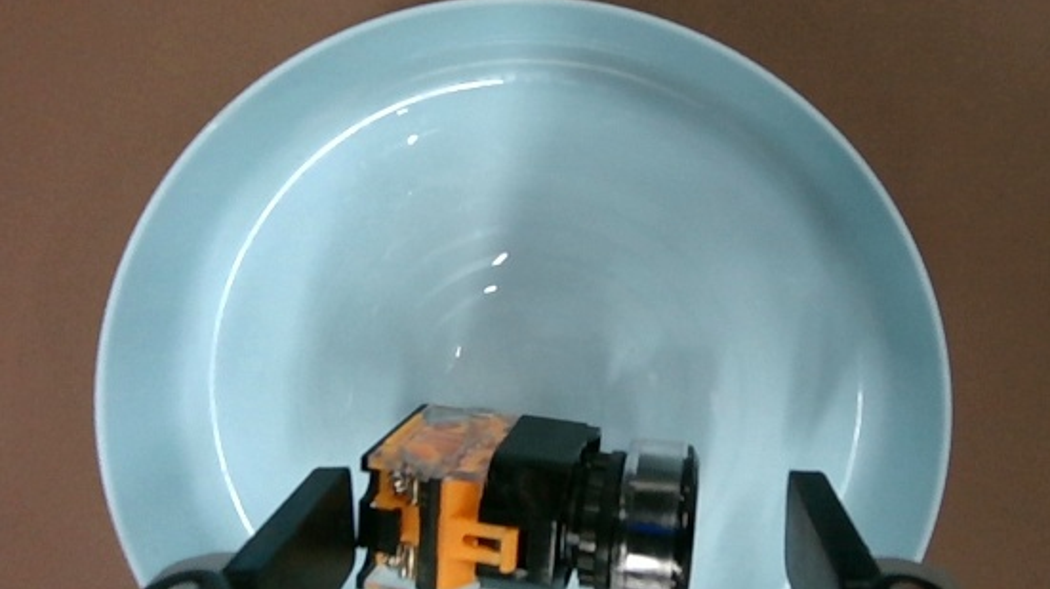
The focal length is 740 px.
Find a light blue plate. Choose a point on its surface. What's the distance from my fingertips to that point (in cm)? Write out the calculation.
Where the fingertips would meet: at (569, 512), depth: about 16.4 cm
Light blue plate: at (519, 204), depth: about 17.2 cm
Forward = object depth - fingertip depth = 17.2 - 16.4 = 0.8 cm
Right of the fingertips: about -1.2 cm
Down from the fingertips: about -6.9 cm
Straight-line distance = sqrt(forward^2 + right^2 + down^2) = sqrt(0.8^2 + (-1.2)^2 + (-6.9)^2) = 7.0 cm
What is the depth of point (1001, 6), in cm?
17.0
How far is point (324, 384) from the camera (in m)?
0.176
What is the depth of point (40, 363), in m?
0.177
